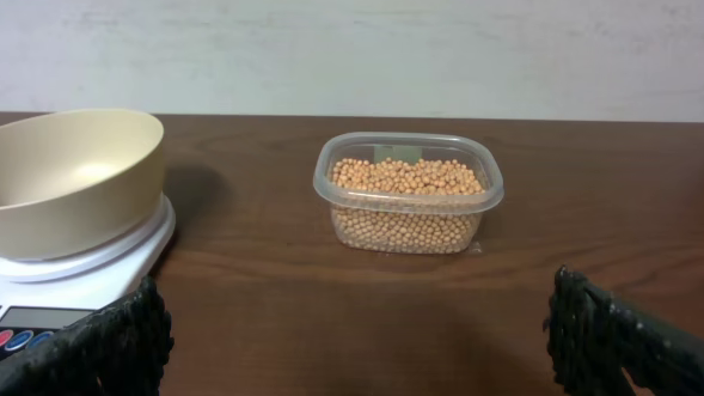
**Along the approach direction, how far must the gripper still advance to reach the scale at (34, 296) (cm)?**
roughly 14.7 cm

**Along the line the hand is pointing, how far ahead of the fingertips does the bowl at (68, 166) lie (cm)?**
roughly 27.0 cm

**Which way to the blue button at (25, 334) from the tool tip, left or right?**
left

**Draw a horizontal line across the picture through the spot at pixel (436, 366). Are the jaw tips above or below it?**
above

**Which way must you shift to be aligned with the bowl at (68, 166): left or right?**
left

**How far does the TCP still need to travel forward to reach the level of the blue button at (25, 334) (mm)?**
roughly 115 mm

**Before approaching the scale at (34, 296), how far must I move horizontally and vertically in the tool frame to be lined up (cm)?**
left 23.3 cm, down 12.4 cm

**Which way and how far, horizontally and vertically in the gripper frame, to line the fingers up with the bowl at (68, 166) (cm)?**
left 27.5 cm, down 7.3 cm

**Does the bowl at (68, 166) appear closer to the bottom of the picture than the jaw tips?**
no

